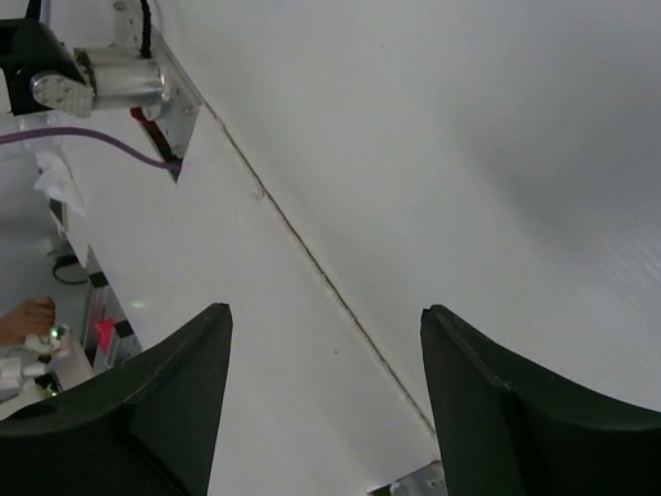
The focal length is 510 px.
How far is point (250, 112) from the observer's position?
0.476 metres

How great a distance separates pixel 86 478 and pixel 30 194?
1.237 metres

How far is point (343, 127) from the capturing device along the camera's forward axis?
15.44 inches

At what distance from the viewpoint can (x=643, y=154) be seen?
0.809 ft

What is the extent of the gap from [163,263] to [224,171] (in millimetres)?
242

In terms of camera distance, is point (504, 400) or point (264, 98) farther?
point (264, 98)

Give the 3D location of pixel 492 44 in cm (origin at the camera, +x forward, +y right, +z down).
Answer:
(28.8, 9.4, -11.8)

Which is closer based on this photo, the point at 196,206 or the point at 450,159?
the point at 450,159

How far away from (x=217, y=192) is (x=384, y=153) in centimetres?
24.4

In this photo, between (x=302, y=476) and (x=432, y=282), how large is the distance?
0.333 meters

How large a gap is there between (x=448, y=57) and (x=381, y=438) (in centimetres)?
32.7

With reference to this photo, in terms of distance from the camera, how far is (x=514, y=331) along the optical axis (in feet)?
1.079

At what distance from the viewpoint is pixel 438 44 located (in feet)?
1.025

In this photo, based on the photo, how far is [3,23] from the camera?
471mm

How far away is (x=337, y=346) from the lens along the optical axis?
1.533ft

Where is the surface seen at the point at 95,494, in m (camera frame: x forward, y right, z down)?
(0.064, -0.030, 0.031)

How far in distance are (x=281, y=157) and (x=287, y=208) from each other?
4.8 centimetres

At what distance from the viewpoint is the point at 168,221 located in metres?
0.661

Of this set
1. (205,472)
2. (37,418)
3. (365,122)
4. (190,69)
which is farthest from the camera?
(190,69)

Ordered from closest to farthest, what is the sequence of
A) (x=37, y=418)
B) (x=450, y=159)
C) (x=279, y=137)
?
1. (x=37, y=418)
2. (x=450, y=159)
3. (x=279, y=137)

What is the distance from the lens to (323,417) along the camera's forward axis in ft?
1.685

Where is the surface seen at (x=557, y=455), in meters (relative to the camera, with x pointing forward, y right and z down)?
(0.062, 0.028, 0.026)
